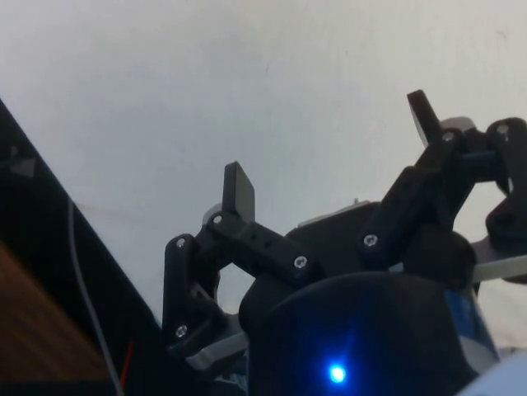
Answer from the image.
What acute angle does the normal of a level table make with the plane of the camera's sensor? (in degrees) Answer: 44 degrees.
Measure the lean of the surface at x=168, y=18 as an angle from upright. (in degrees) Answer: 90 degrees.
